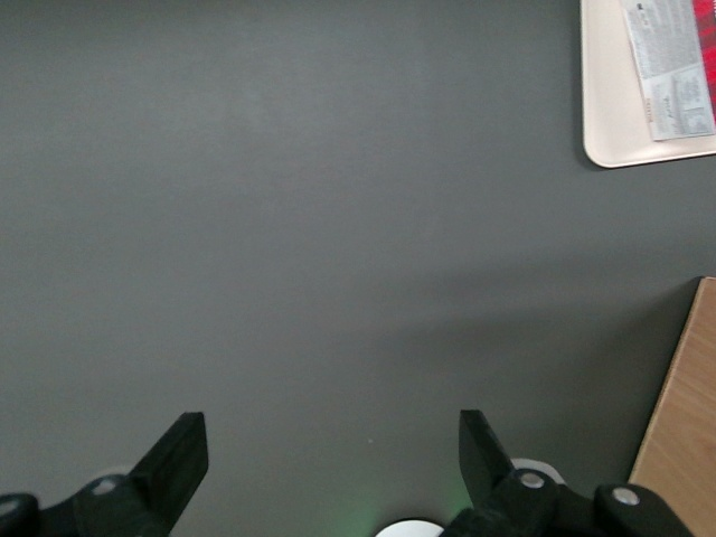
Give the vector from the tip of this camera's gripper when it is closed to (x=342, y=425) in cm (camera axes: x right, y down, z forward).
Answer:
(-1.5, 17.1, 47.6)

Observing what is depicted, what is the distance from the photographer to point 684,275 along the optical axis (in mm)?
562

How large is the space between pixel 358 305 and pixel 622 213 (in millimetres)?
358

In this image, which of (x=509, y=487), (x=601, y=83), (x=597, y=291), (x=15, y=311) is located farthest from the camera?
(x=15, y=311)

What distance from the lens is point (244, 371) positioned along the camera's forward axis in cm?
62.4

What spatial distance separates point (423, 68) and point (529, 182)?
191mm

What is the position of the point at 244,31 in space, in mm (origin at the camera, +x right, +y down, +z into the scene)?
(-139, -288, 512)

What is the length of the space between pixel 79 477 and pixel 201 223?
0.468 metres

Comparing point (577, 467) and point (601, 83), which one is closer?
point (601, 83)

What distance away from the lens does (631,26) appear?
1.616ft

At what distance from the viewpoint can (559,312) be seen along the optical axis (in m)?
0.581

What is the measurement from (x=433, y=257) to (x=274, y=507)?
0.467m

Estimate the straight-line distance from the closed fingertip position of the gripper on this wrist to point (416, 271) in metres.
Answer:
0.424

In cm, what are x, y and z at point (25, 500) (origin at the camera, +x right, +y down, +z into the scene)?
(-7.6, 5.2, 9.9)

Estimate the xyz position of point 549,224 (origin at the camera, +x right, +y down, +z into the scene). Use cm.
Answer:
(24.1, -6.4, 55.2)

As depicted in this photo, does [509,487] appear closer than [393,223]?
Yes

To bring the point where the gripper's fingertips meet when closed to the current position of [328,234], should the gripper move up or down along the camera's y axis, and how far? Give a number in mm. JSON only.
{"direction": "up", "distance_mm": 105}

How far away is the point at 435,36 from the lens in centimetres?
50.5

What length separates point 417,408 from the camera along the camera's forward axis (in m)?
0.627

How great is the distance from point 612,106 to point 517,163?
125mm

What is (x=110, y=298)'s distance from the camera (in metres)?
0.604

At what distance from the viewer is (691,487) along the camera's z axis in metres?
0.502

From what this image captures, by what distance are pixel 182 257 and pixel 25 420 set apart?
0.376 m

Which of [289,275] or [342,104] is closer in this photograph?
[342,104]

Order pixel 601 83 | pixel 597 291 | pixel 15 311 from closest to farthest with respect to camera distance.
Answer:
pixel 601 83 → pixel 597 291 → pixel 15 311

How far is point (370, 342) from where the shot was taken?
0.604 m

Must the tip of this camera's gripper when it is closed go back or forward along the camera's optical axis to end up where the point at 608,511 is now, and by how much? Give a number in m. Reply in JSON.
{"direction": "back", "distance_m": 0.073}
